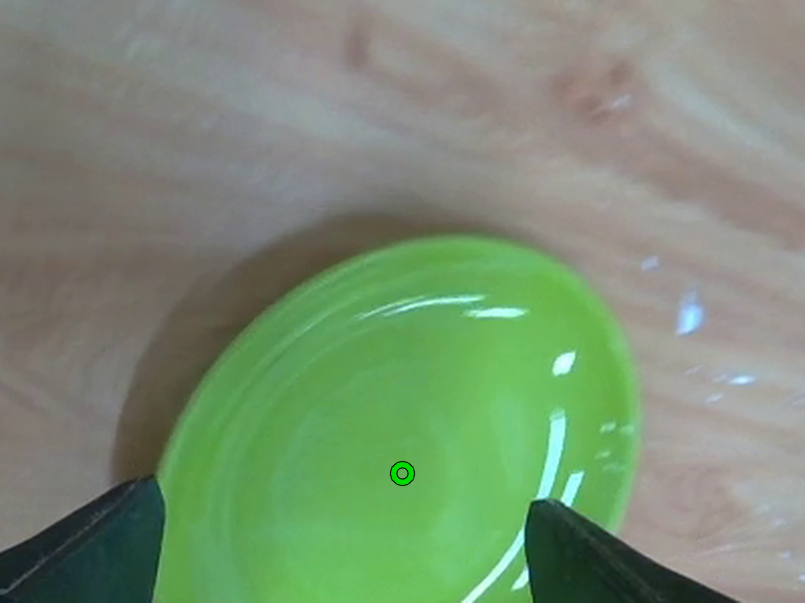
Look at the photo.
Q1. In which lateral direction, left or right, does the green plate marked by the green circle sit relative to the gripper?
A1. Going by the photo, right.

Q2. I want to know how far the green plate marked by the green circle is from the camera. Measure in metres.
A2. I'd say 0.226m.

